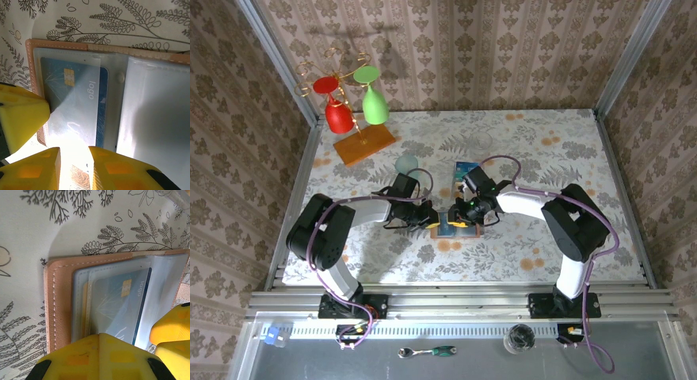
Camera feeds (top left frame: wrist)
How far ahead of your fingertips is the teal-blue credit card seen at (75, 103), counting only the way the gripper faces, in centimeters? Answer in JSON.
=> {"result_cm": 2.2}
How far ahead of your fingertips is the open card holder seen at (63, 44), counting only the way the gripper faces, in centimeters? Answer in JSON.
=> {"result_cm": 3.8}
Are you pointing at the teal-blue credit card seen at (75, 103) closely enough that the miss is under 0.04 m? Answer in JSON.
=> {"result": true}
